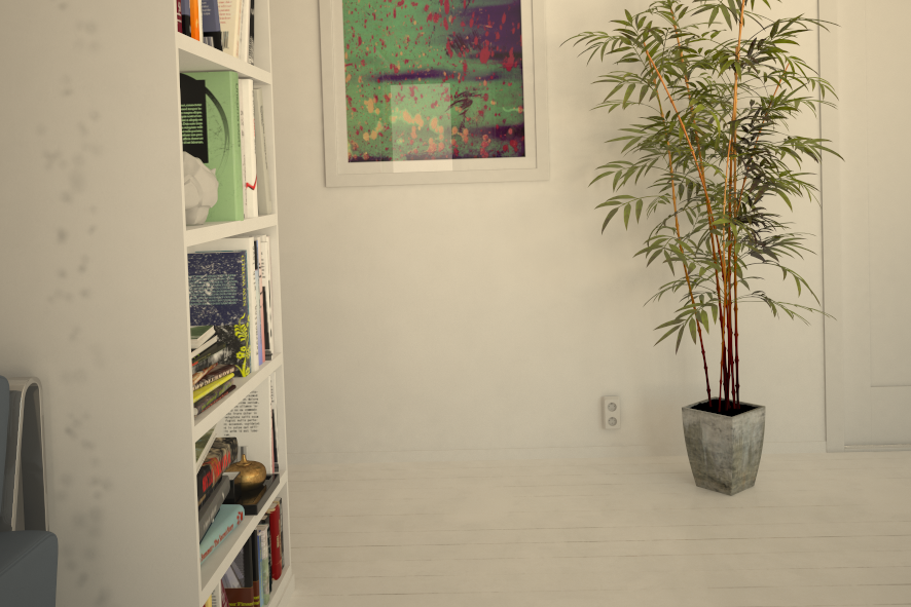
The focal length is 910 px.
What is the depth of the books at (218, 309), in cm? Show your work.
Endpoints: (231, 250), (237, 377)
Actual span ≈ 29.0 cm
Span in the image = √((237 - 231)² + (377 - 250)²) = 127 px
Depth = focal length · actual span / span in the image = 910 · 29.0 / 127 = 207.8 cm
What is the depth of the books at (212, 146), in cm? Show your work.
Endpoints: (208, 71), (215, 221)
Actual span ≈ 33.0 cm
Span in the image = √((215 - 208)² + (221 - 71)²) = 150 px
Depth = focal length · actual span / span in the image = 910 · 33.0 / 150 = 200.2 cm
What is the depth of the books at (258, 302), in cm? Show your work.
Endpoints: (254, 240), (262, 363)
Actual span ≈ 29.6 cm
Span in the image = √((262 - 254)² + (363 - 240)²) = 123 px
Depth = focal length · actual span / span in the image = 910 · 29.6 / 123 = 219.0 cm
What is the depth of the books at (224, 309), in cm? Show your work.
Endpoints: (228, 237), (237, 376)
Actual span ≈ 32.5 cm
Span in the image = √((237 - 228)² + (376 - 237)²) = 139 px
Depth = focal length · actual span / span in the image = 910 · 32.5 / 139 = 212.8 cm
